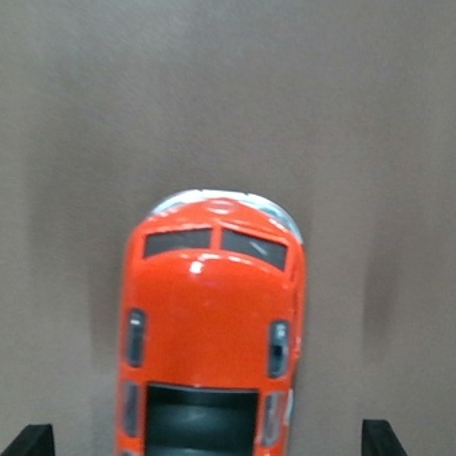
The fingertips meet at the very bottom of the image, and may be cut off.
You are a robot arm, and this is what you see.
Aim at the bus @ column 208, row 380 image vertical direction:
up
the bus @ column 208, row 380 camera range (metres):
0.122
